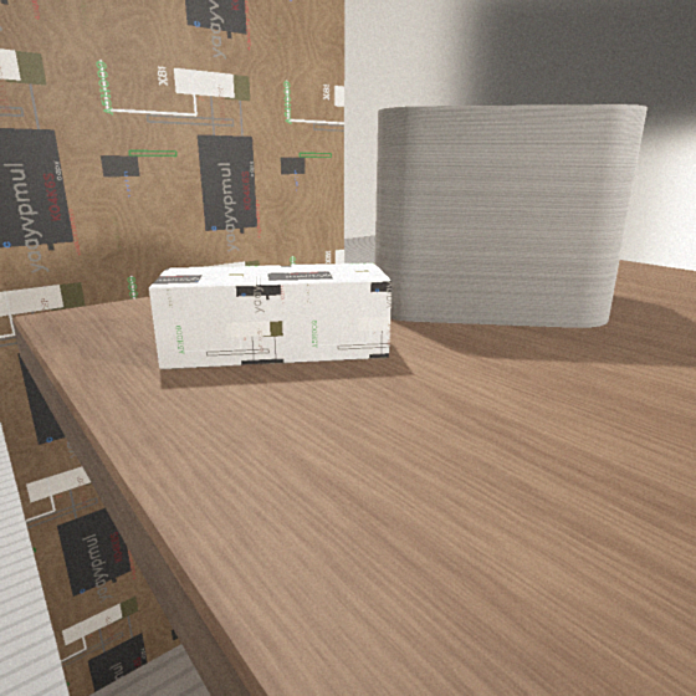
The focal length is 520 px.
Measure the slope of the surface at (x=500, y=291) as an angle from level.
approx. 90°
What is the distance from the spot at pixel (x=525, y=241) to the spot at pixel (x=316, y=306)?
approx. 14.1 centimetres
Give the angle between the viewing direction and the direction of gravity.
approx. 70°
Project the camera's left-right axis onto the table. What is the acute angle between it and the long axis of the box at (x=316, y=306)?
approx. 8°
